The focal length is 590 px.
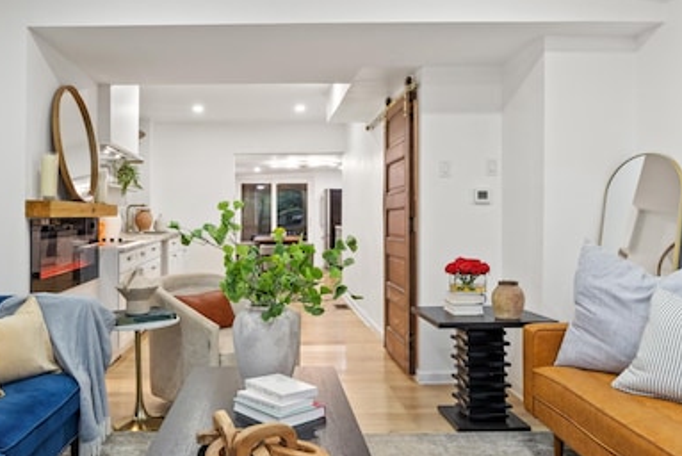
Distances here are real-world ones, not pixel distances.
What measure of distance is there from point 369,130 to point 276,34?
3190mm

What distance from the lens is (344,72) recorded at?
434cm

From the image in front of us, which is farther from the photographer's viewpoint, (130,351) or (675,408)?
(130,351)

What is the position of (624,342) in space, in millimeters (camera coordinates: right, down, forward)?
(1212, 500, 2748)

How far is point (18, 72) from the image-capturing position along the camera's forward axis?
3106 millimetres

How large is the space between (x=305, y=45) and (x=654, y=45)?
201 centimetres

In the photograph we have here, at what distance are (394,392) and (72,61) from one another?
10.3ft

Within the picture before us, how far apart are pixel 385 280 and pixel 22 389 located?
3.55m

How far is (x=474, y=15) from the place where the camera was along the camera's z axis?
342 cm

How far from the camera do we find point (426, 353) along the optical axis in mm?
4323

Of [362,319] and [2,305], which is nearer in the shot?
[2,305]

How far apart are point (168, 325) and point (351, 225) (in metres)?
4.96

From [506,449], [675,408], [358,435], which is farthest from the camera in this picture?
[506,449]

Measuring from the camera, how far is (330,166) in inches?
446

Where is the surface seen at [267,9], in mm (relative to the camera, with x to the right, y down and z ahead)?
(-416, -1221, 3253)

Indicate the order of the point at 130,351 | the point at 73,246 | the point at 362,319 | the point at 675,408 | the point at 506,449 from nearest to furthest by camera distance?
the point at 675,408 → the point at 506,449 → the point at 73,246 → the point at 130,351 → the point at 362,319

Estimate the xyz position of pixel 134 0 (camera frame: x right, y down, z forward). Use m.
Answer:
(-1.17, -1.28, 3.18)

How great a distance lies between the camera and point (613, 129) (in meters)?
3.80

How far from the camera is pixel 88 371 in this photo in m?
2.68

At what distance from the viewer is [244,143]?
26.7ft

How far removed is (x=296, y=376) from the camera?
2394mm

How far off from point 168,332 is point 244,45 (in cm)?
182

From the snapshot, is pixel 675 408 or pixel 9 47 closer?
pixel 675 408
